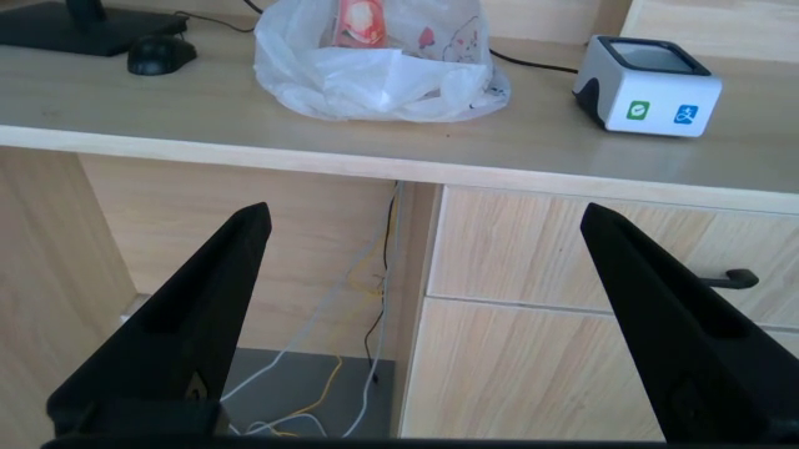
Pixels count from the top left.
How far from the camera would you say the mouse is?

43.0 centimetres

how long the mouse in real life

7.1 centimetres

